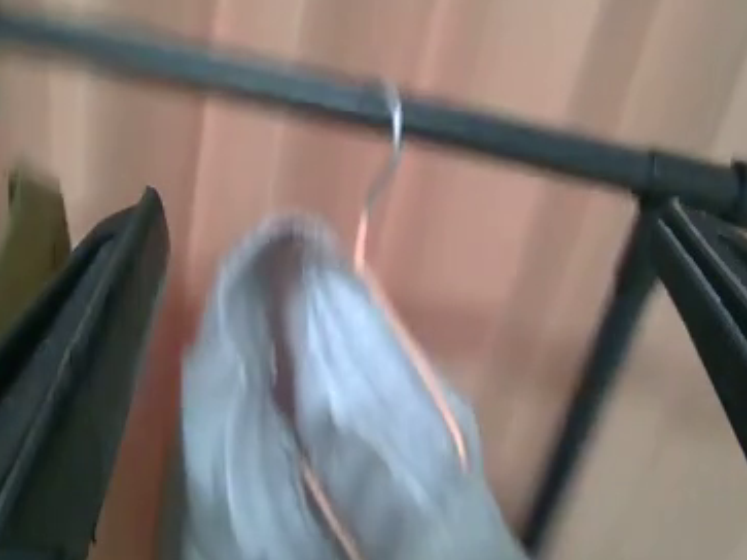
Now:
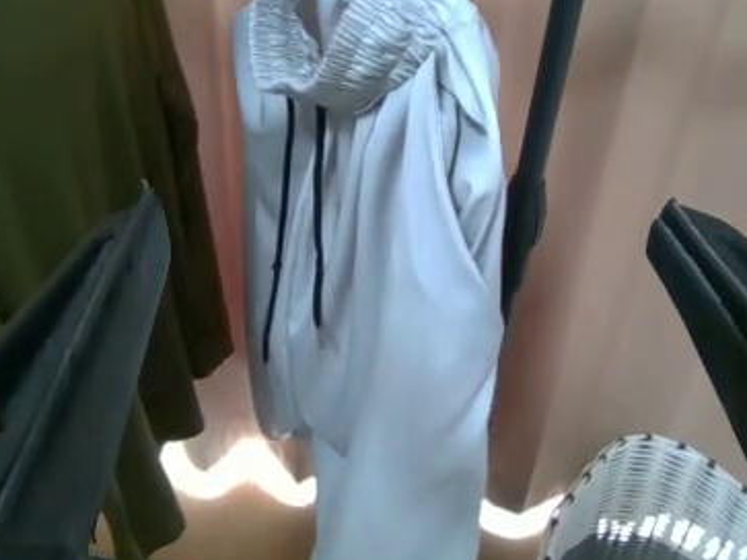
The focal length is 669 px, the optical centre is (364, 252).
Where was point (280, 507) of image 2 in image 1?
out of view
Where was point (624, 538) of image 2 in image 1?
out of view
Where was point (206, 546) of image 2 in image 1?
out of view
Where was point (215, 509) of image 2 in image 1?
out of view
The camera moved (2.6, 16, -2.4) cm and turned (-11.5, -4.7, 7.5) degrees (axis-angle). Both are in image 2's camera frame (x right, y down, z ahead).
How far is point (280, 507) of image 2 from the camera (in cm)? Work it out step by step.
Same point in image 1: out of view, so can't triangulate
Depth by eye ~ 111.8 cm
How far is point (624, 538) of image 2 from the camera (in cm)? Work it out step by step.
Same point in image 1: out of view, so can't triangulate
Depth by eye ~ 84.7 cm
